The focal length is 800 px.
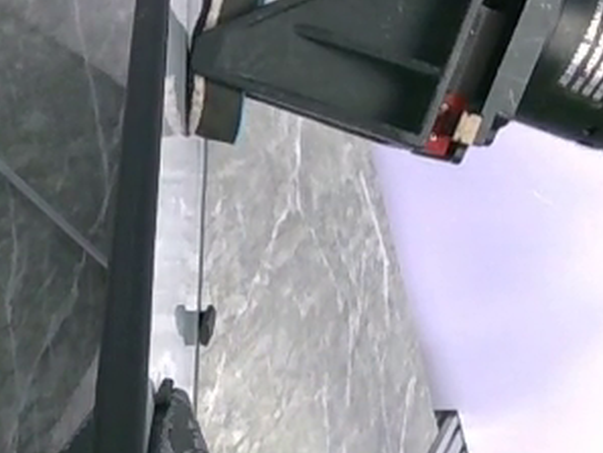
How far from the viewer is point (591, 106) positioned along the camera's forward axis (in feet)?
0.938

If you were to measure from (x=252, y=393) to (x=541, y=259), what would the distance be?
0.404m

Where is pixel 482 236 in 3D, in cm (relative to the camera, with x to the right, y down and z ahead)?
(18.3, 1.3, 86.3)

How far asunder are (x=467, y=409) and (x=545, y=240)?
0.223 m

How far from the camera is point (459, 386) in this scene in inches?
36.67

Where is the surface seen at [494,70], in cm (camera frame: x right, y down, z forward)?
(5.8, -4.8, 26.5)

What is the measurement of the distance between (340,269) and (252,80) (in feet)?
1.516

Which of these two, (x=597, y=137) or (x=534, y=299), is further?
(x=534, y=299)

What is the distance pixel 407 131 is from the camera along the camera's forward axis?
270 mm

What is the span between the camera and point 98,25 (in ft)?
1.535

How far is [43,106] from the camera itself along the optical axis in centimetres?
41.7

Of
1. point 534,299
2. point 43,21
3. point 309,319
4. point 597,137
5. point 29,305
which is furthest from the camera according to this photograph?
point 534,299

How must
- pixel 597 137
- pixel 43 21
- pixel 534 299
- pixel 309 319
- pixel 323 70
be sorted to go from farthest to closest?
pixel 534 299
pixel 309 319
pixel 43 21
pixel 597 137
pixel 323 70

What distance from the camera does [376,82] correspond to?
10.71 inches

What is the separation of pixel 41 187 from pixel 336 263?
0.352m

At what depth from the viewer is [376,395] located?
756 mm

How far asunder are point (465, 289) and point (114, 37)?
1.745 feet

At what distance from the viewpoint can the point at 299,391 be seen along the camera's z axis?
624 mm

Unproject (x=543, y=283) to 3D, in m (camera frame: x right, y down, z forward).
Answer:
(0.242, 0.060, 0.854)

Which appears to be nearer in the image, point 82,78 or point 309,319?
point 82,78

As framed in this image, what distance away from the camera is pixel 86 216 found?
0.434 metres

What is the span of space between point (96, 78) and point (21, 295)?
14.5 centimetres
